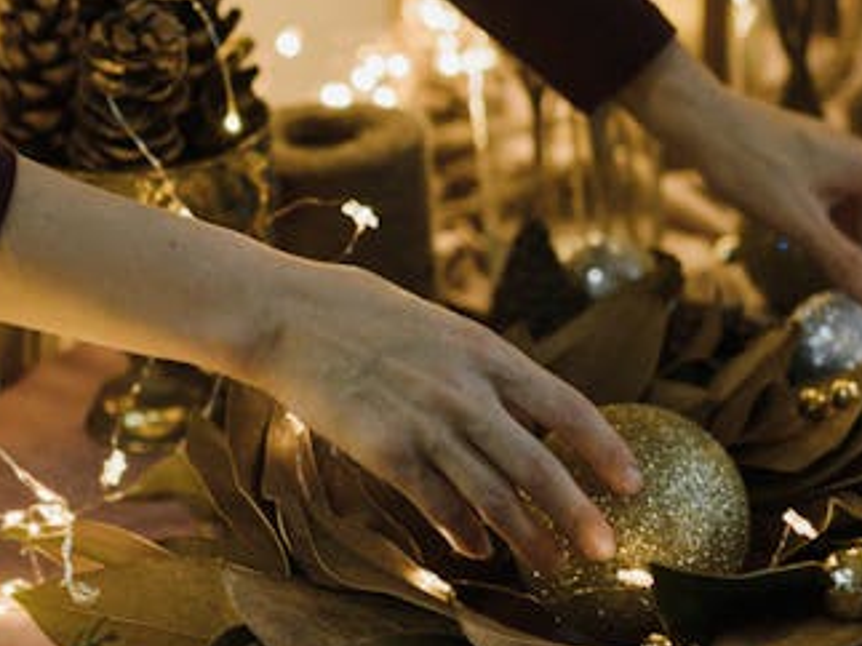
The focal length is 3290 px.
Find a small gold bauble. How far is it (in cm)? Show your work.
Location: (652, 524)
Edges: (585, 628), (708, 436)
Size in pixels = √((708 − 585)² + (628 − 436)²) = 228 px
Physical size ≈ 8.2 cm
Distance from the camera = focal length × physical size ÷ size in pixels = 3290 × 8.2 ÷ 228 = 118.3 cm
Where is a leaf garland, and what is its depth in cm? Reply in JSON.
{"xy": [471, 639], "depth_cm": 112.8}
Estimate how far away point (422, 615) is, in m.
1.162
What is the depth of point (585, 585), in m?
1.165
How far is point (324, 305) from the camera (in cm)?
112.3
